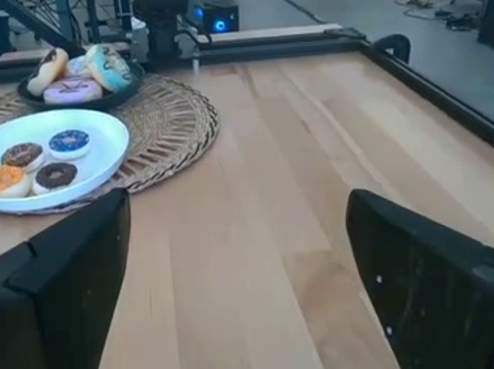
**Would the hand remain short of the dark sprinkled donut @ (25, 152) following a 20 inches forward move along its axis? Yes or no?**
no

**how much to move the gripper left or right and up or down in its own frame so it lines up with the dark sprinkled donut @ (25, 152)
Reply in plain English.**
The alignment correction needed for the dark sprinkled donut @ (25, 152) in gripper coordinates is 8.1 inches left and 4.8 inches down.

